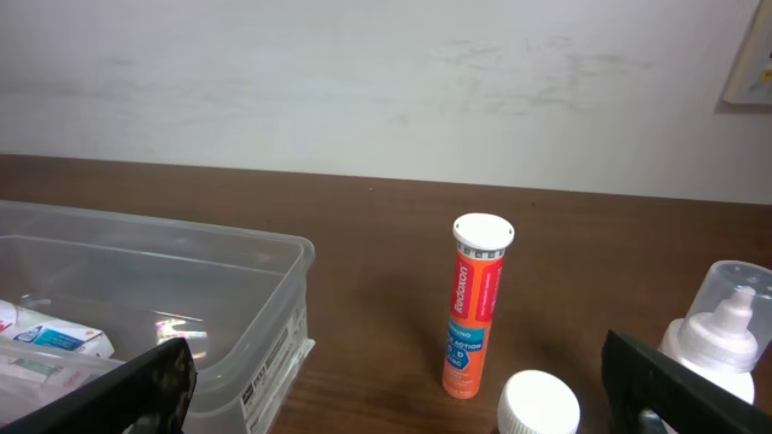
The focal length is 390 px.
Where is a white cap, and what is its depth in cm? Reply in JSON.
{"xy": [537, 404], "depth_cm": 15.1}
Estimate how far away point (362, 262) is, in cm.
42.7
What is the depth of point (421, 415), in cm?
26.8
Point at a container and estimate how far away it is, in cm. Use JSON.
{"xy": [484, 233], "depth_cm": 22.0}
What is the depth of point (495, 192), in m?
0.582
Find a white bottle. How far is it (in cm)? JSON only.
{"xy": [717, 339], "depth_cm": 18.1}
